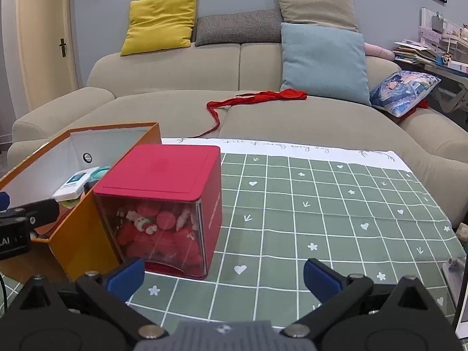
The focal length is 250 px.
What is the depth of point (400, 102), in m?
0.78
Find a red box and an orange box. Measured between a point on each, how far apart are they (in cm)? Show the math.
Red box: at (159, 200), depth ~ 21.5 cm
Orange box: at (79, 246), depth ~ 21.1 cm
Difference across the image ~ 9.8 cm
Depth difference = 21.5 - 21.1 = 0.4 cm
Distance = sqrt(difference across the image**2 + depth difference**2) = sqrt(9.8**2 + 0.4**2) = 9.8 cm
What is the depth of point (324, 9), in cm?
93.5
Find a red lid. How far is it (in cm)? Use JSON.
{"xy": [154, 171], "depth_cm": 24.9}
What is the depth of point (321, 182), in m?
0.44
